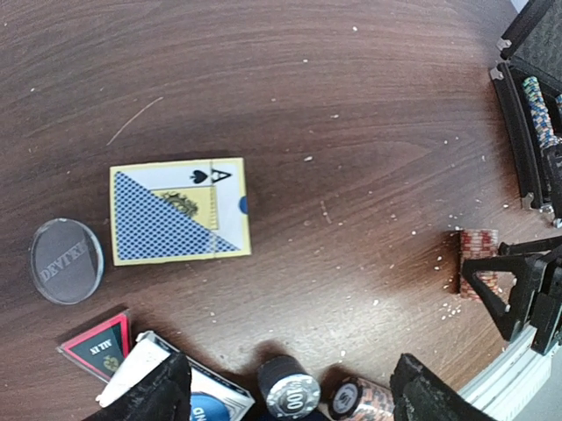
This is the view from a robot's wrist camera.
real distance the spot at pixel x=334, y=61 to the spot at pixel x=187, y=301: 23.8 cm
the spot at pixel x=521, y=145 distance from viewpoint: 29.7 cm
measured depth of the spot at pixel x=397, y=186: 25.0 cm
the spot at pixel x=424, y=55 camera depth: 28.1 cm
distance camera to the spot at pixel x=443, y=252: 26.0 cm
